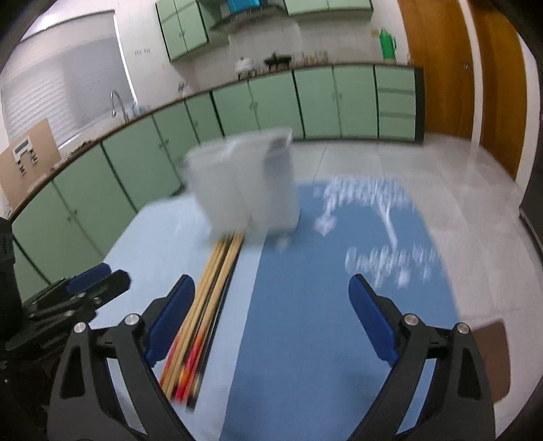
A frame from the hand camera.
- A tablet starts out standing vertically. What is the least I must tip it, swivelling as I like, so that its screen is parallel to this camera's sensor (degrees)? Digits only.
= 39
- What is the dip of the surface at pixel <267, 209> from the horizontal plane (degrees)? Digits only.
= 85
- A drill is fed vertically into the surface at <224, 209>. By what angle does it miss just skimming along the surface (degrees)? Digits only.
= 2
